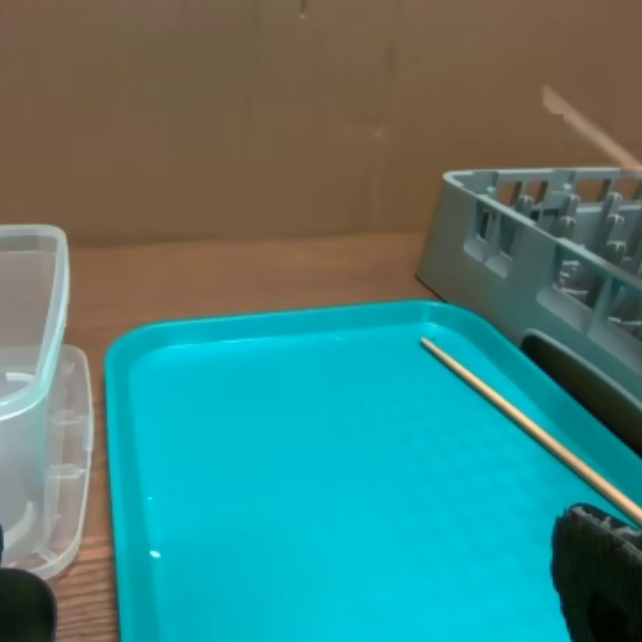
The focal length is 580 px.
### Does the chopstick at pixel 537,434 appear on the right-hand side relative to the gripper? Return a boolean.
True

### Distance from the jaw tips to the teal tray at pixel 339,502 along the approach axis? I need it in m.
It's 0.173 m.

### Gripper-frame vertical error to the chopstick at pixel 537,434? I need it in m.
It's 0.158 m down.

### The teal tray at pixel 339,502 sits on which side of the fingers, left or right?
Confirmed: right.

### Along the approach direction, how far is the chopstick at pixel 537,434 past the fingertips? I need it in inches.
Still 9.2 in.

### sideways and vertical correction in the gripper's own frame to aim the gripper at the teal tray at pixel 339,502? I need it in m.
Move 0.033 m right and 0.157 m down.

